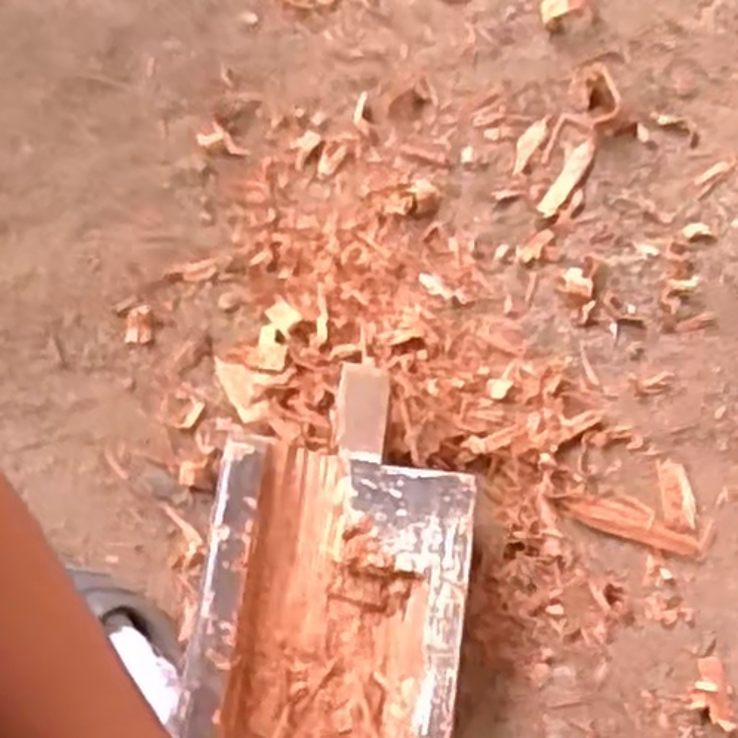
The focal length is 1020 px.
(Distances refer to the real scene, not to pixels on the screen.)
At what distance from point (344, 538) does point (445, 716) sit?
0.105 metres

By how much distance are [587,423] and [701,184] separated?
171 millimetres

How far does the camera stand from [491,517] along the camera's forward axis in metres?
0.573

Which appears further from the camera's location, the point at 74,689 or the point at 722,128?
the point at 722,128

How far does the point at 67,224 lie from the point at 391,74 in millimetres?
223

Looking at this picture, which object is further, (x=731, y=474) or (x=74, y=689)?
(x=731, y=474)

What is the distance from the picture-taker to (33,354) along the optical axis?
63.2cm

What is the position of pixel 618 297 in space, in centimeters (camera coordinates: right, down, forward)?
(15.2, -4.1, 62.2)

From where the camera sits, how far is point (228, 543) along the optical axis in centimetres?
52.2

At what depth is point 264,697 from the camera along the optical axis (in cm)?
50.3

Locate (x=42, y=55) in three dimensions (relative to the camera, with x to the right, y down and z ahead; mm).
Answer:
(-199, -186, 705)

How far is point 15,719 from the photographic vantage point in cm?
34.4

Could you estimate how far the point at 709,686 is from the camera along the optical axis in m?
0.518

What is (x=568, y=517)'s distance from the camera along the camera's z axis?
1.868ft

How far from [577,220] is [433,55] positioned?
0.147 meters

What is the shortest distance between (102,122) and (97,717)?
44.3 cm

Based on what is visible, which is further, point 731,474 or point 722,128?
point 722,128

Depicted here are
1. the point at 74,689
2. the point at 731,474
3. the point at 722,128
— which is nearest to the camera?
the point at 74,689

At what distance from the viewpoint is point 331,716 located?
500 mm

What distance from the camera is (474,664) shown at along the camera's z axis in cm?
54.1

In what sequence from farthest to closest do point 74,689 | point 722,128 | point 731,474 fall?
point 722,128, point 731,474, point 74,689

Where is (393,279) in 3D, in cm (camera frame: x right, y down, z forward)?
(1.7, -5.0, 63.7)

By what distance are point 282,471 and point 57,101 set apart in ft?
0.990
